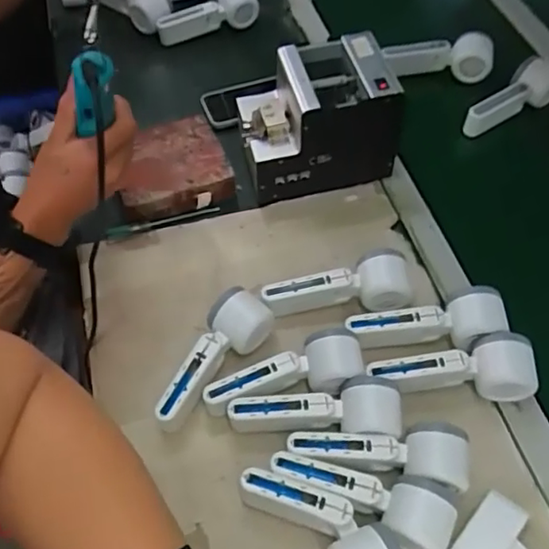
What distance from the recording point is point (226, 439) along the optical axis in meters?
0.598

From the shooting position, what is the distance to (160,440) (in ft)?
1.969

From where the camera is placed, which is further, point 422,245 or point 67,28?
point 67,28

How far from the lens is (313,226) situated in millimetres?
744

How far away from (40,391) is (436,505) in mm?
366

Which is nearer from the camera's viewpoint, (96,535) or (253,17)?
(96,535)

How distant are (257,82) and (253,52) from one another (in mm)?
107

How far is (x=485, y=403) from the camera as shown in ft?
2.001

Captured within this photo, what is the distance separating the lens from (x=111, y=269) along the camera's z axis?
2.343 ft

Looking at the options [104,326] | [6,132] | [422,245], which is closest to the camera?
[104,326]

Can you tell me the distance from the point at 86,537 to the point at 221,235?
0.469m

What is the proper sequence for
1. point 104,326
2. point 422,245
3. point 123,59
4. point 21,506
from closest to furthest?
point 21,506 < point 104,326 < point 422,245 < point 123,59

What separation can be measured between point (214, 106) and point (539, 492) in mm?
628

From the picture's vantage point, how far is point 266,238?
729 millimetres

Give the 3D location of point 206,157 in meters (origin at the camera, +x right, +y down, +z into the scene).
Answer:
(-0.088, -0.150, 0.764)

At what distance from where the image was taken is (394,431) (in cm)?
56.9

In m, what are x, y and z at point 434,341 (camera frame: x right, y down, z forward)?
(0.172, 0.072, 0.646)

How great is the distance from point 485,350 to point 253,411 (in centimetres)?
24.1

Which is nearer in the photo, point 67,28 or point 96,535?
point 96,535

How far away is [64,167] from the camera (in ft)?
1.765

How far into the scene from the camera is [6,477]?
29.0 cm

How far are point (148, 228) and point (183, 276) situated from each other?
87mm

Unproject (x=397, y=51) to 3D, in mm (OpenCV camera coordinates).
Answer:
(175, -318, 856)
